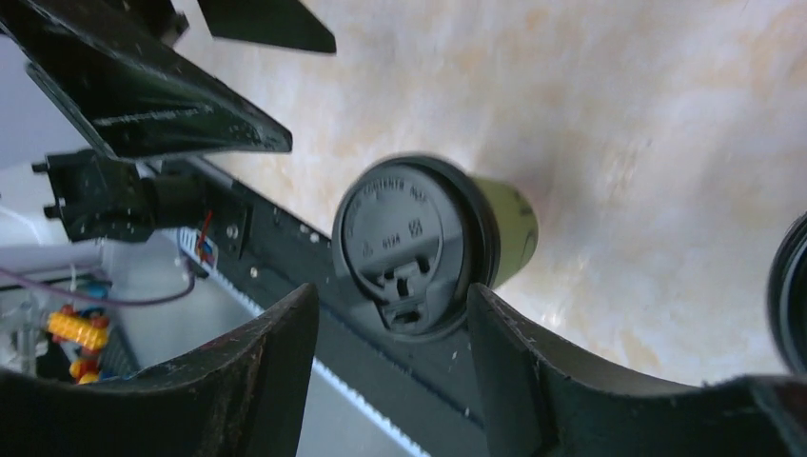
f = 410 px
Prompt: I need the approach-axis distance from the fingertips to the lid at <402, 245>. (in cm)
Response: 3.6 centimetres

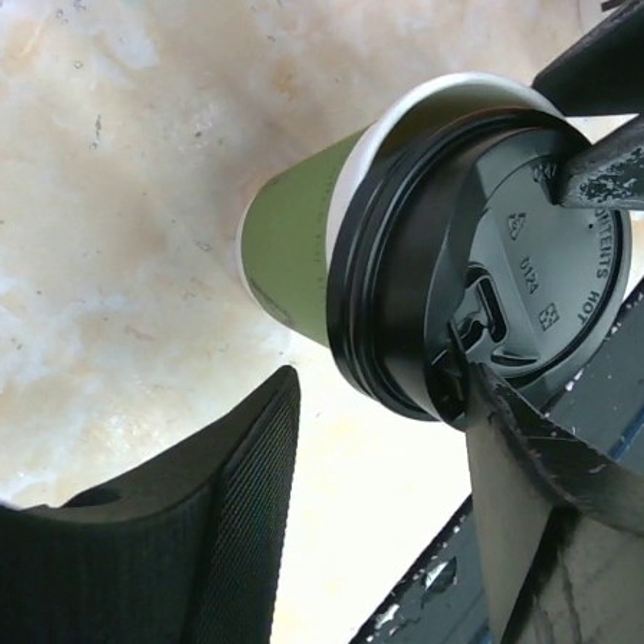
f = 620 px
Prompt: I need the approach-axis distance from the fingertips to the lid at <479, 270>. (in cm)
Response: 1.7 centimetres

